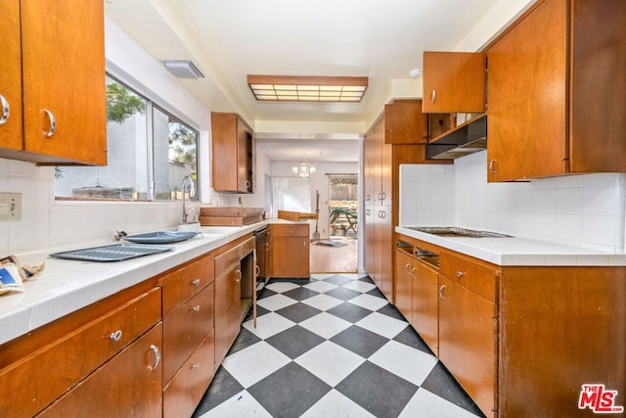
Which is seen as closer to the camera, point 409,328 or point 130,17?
point 130,17

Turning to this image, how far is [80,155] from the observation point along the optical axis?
915 millimetres

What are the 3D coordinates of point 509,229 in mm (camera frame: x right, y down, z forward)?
(1432, 150, 1766)

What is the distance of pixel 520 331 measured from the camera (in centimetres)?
110

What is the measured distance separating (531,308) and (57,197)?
2.30m

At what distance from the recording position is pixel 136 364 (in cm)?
80

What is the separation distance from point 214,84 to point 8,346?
2.22 m

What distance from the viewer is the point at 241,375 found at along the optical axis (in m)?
1.52

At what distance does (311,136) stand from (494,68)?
2.52 meters

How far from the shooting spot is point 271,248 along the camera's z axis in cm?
339

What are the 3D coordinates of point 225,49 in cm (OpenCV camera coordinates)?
(-73, -132, 201)

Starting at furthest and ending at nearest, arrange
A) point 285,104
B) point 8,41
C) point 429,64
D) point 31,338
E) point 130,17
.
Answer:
point 285,104 → point 429,64 → point 130,17 → point 8,41 → point 31,338

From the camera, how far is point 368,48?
201 cm

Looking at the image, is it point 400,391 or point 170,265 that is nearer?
point 170,265

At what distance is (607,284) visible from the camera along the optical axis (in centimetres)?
109

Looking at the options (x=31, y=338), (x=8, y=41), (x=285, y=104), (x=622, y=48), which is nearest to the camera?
(x=31, y=338)

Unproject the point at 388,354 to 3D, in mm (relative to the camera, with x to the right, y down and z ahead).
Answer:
(545, 1048, 1739)

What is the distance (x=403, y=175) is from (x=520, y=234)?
42.6 inches

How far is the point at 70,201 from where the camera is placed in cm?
120

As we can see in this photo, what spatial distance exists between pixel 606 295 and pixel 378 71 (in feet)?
7.31

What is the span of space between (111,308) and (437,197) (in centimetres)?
260

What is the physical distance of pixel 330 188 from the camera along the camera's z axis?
23.4 ft
